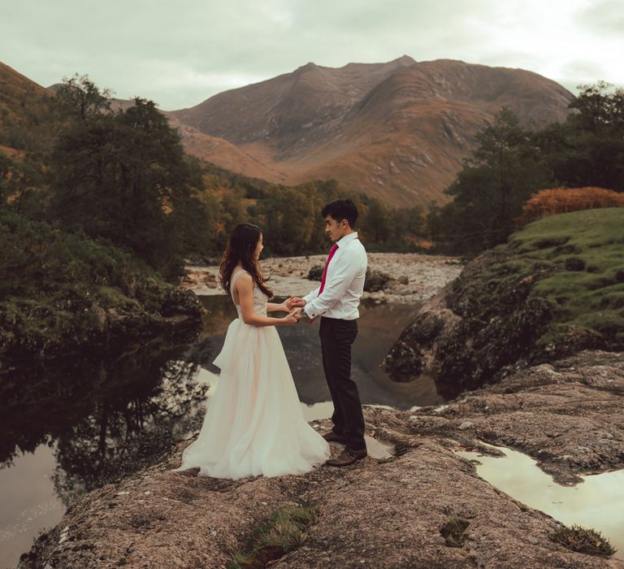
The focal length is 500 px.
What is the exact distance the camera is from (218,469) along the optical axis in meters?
6.30

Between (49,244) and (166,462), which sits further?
(49,244)

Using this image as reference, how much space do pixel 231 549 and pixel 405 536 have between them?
5.07 ft

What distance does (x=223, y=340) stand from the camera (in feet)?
78.0

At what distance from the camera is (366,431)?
766 cm

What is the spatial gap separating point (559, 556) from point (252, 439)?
376 centimetres

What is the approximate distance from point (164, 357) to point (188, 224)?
56.7ft

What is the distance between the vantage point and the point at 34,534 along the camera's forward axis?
363 inches

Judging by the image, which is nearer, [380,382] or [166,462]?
[166,462]

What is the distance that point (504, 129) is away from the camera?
69.9 meters

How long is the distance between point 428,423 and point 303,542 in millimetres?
4855

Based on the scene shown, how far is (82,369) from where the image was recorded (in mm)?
19031

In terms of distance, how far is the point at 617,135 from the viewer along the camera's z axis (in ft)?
142

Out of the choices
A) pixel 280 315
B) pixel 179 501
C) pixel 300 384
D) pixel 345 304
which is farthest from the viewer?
pixel 280 315

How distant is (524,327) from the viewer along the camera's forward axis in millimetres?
14594

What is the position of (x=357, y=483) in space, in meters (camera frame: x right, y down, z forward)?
(0.51, 2.19, 5.53)

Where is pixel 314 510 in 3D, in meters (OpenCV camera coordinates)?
(0.02, 2.23, 4.94)

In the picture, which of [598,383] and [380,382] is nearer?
[598,383]

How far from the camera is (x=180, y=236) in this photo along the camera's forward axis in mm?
36281

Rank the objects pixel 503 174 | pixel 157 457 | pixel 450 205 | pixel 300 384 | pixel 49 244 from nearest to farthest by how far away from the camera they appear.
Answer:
pixel 157 457 < pixel 300 384 < pixel 49 244 < pixel 503 174 < pixel 450 205

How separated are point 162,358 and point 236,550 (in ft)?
57.1

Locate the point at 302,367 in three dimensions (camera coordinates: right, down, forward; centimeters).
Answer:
(-37, 327, 1988)

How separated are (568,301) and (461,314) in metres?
4.87
